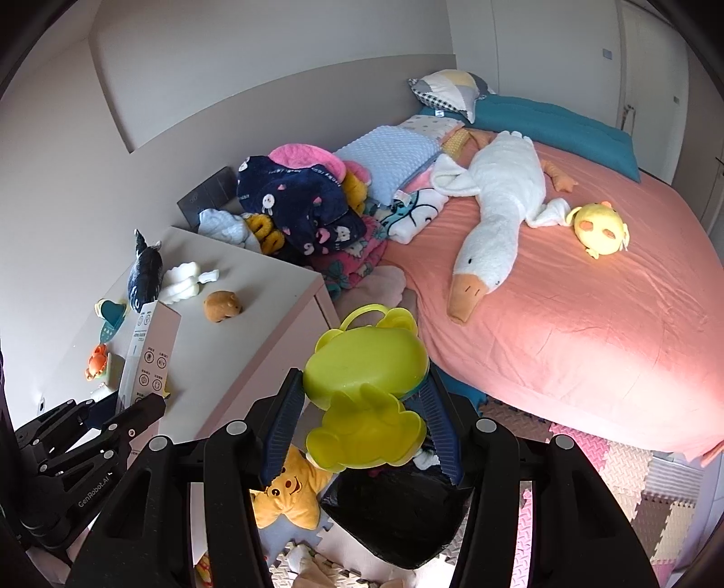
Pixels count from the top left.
(1) Tell me the distance between the camera and the point at column 259, row 157.
Solution: approx. 0.576m
(2) closer to camera: the point at column 135, row 323 or the point at column 504, row 457?
Solution: the point at column 504, row 457
(3) What's the depth to the point at column 224, row 475?
Solution: approx. 0.053m
(4) So how far away from us is the point at column 177, row 176 in this picture?
Solution: approx. 0.506m
(5) Tell me: the point at column 161, row 289 or the point at column 474, row 176, which is nearer the camera?
Solution: the point at column 161, row 289
